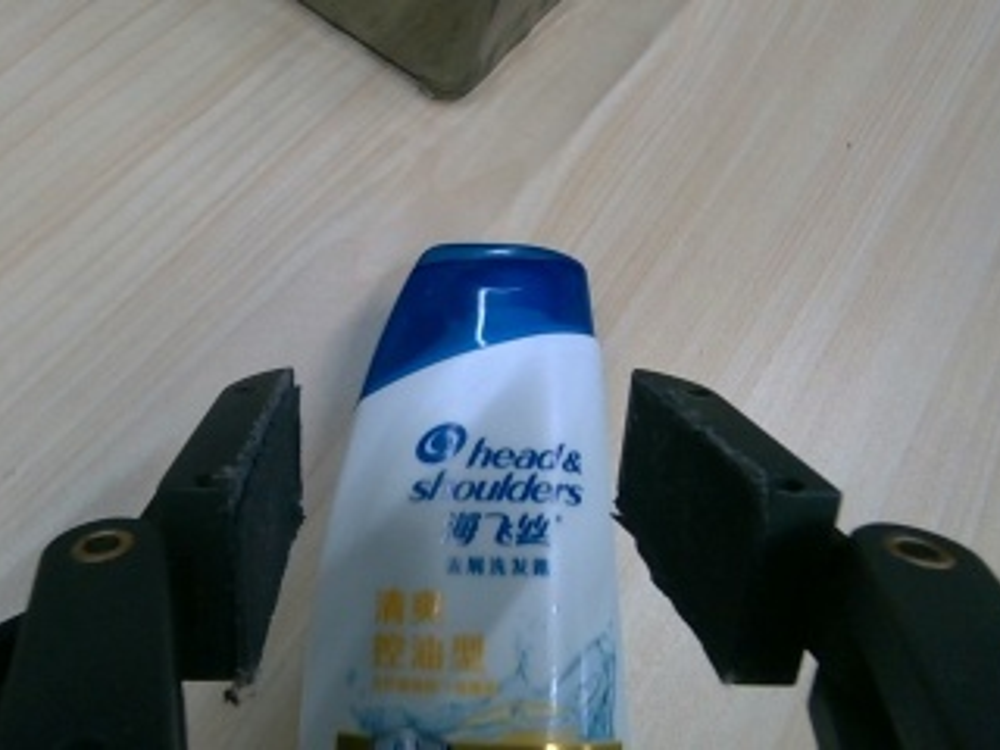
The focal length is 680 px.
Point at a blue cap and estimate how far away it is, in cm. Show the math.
Position in the image: (489, 295)
Opposite edges: (390, 324), (583, 272)
Apparent size = √((583 − 390)² + (324 − 272)²) = 200 px
Real size ≈ 4.5 cm
Distance = focal length × real size / apparent size = 680 × 4.5 / 200 = 15.3 cm
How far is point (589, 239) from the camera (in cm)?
19.3
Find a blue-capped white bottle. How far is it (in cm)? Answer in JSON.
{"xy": [464, 657], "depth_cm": 11.3}
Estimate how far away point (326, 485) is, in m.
0.161
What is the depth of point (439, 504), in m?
0.125
